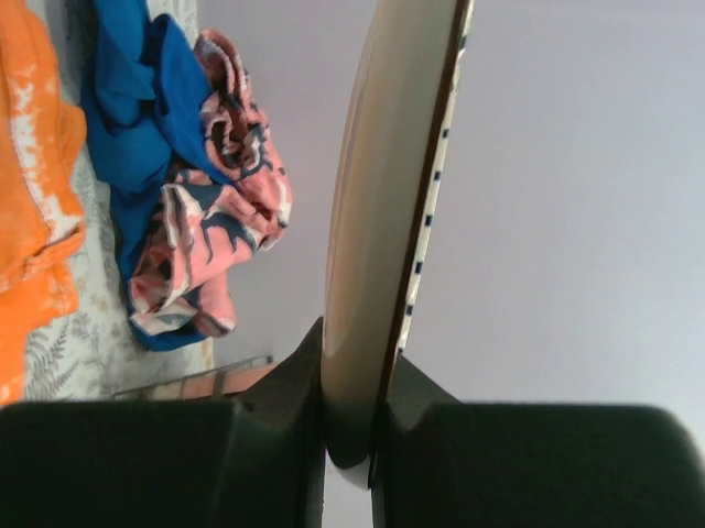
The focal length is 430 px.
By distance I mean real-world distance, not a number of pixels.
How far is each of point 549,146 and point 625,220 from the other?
0.162 meters

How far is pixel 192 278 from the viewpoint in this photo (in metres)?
0.403

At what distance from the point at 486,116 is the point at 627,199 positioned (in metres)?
0.240

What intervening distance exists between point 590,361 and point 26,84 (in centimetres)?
78.7

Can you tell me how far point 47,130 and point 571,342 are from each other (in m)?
0.728

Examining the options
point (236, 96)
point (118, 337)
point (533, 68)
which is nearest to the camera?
point (118, 337)

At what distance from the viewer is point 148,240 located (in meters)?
0.403

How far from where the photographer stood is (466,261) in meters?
0.667

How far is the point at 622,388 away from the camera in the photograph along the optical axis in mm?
725

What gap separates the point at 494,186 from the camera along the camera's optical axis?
2.052 ft

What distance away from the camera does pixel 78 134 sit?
284 millimetres

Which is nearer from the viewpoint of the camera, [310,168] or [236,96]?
[236,96]

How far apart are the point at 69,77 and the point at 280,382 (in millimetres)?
347

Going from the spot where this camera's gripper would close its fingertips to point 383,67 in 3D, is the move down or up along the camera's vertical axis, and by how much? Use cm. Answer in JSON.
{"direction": "up", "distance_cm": 5.0}

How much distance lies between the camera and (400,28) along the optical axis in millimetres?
64

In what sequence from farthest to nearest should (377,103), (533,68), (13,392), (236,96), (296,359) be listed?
1. (533,68)
2. (236,96)
3. (13,392)
4. (296,359)
5. (377,103)

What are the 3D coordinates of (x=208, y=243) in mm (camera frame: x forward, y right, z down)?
(420, -140, -25)

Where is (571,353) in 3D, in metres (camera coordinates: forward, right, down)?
(0.708, 0.360, 0.140)

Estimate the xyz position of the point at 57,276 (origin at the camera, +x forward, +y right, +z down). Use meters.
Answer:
(0.288, -0.198, 0.005)

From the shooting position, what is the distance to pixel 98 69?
311 millimetres

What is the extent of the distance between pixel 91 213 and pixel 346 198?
1.181 feet

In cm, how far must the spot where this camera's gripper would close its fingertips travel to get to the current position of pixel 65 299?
23.7

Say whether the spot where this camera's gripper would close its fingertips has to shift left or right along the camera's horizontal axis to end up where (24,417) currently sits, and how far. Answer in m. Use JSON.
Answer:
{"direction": "left", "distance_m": 0.025}

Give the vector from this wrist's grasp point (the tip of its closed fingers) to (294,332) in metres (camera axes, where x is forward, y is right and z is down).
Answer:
(0.586, -0.097, 0.089)

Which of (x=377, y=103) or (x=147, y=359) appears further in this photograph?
(x=147, y=359)

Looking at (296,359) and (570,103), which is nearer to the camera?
(296,359)

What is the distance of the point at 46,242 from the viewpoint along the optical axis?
247 mm
